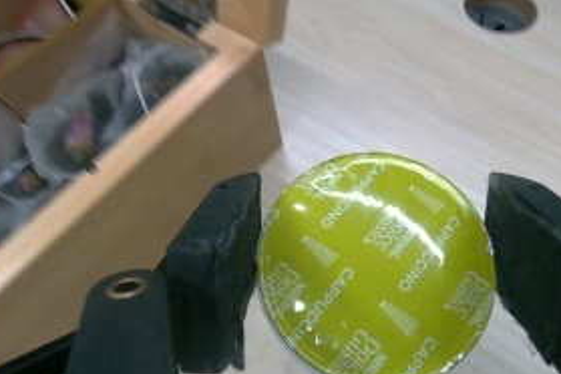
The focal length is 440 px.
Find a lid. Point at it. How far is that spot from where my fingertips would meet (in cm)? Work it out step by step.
Where the fingertips would meet: pixel (369, 200), depth ≈ 11.2 cm
Lid: pixel (379, 270), depth ≈ 7.9 cm
Forward = object depth - fingertip depth = 7.9 - 11.2 = -3.3 cm
Right of the fingertips ≈ -0.1 cm
Down from the fingertips ≈ 1.1 cm
Total distance = sqrt(forward^2 + right^2 + down^2) = sqrt((-3.3)^2 + (-0.1)^2 + 1.1^2) = 3.5 cm
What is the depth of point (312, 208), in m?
0.09
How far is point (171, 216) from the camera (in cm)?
19.1
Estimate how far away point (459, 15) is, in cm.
29.7
